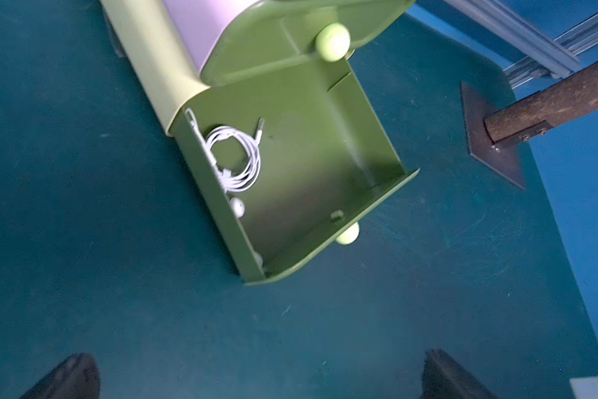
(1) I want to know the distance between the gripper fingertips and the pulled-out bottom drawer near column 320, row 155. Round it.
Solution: 25 cm
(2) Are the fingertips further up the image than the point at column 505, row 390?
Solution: yes
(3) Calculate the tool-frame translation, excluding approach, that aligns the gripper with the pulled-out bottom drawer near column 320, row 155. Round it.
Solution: 6 cm right and 6 cm down
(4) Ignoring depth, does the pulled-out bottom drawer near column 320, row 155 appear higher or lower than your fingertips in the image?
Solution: higher
